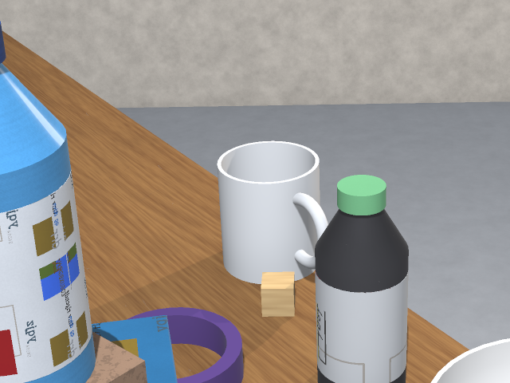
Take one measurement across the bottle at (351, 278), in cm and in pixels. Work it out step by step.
Real size ≈ 5.7 cm
Endpoints: (315, 278), (407, 278)
Size in pixels = 407 - 315 = 92 px
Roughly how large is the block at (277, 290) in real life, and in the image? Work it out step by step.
Real size ≈ 3.3 cm
Endpoints: (277, 272), (277, 316)
Size in pixels = 316 - 272 = 44 px
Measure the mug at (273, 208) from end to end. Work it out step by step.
Real size ≈ 10.8 cm
Endpoints: (269, 141), (277, 271)
Size in pixels = sqrt((277 - 269)^2 + (271 - 141)^2) = 130 px
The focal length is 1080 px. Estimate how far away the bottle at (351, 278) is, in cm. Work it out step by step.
Depth = focal length * real size / size in pixels = 1080 * 5.7 / 92 = 66.9 cm
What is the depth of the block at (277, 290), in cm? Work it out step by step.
Depth = focal length * real size / size in pixels = 1080 * 3.3 / 44 = 81.0 cm
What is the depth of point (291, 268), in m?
0.834
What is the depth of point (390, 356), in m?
0.685
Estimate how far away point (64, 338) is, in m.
0.427
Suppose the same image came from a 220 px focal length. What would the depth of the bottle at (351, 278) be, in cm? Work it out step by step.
Depth = focal length * real size / size in pixels = 220 * 5.7 / 92 = 13.6 cm
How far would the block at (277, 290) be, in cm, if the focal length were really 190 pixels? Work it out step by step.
Depth = focal length * real size / size in pixels = 190 * 3.3 / 44 = 14.2 cm
